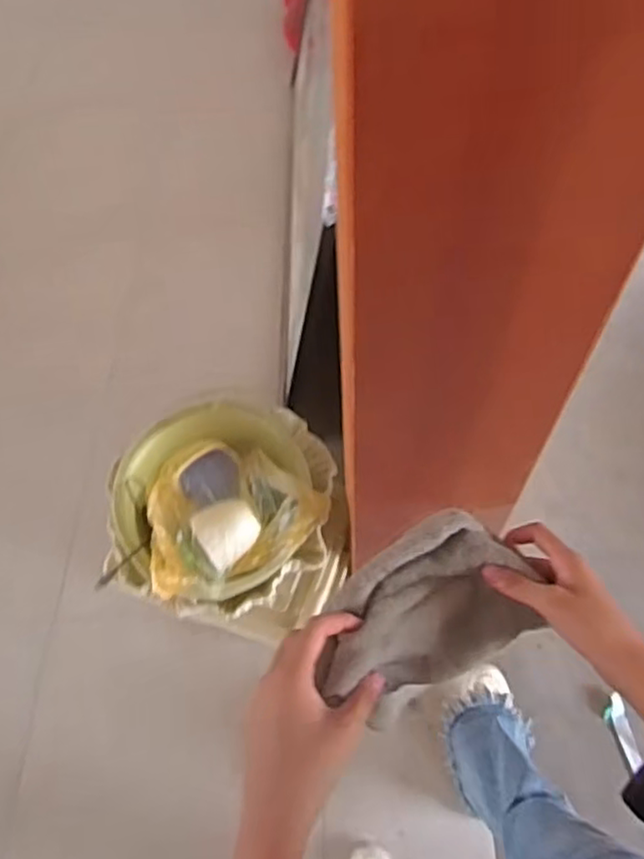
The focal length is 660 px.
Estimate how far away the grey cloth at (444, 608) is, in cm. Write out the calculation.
Opposite edges: (316, 687), (532, 561)
Physical size ≈ 19.5 cm
Apparent size = √((532 - 316)² + (687 - 561)²) = 250 px
Depth = focal length · physical size / apparent size = 660 · 19.5 / 250 = 51.5 cm
